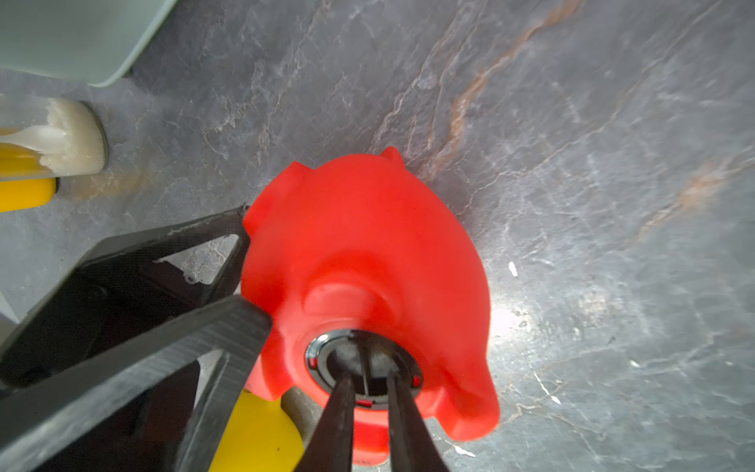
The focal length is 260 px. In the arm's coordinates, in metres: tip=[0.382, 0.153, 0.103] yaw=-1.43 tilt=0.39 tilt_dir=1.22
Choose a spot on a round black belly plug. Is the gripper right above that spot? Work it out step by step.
Round black belly plug: pixel (379, 358)
Where the gripper would land: (370, 386)
Offset right in the picture ≈ 0.004 m
Offset up in the picture ≈ 0.013 m
Picture right, in the arm's axes = (cos(yaw), sin(yaw)) = (cos(-1.43), sin(-1.43)) = (0.140, -0.990)
Picture up, in the arm's axes = (-sin(yaw), cos(yaw)) = (0.990, 0.140)
Move = offset right * picture right + offset up * picture up = 0.004 * (0.140, -0.990) + 0.013 * (0.990, 0.140) = (0.013, -0.002) m
Target = tip + move = (0.382, 0.153) + (0.013, -0.002) = (0.395, 0.151) m
Distance to move = sqrt(0.013^2 + (-0.002)^2) = 0.013 m
Lined up (within 0.02 m)? 0.013 < 0.02, so yes
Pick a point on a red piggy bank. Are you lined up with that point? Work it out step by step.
Red piggy bank: pixel (367, 253)
Where the gripper would land: (370, 386)
Offset right in the picture ≈ -0.001 m
Offset up in the picture ≈ 0.047 m
Picture right, in the arm's axes = (cos(yaw), sin(yaw)) = (cos(-1.43), sin(-1.43)) = (0.140, -0.990)
Picture up, in the arm's axes = (-sin(yaw), cos(yaw)) = (0.990, 0.140)
Move = offset right * picture right + offset up * picture up = -0.001 * (0.140, -0.990) + 0.047 * (0.990, 0.140) = (0.046, 0.008) m
Target = tip + move = (0.382, 0.153) + (0.046, 0.008) = (0.428, 0.161) m
Distance to move = sqrt(0.046^2 + 0.008^2) = 0.047 m
Lined up (within 0.02 m)? 0.047 >= 0.02, so no
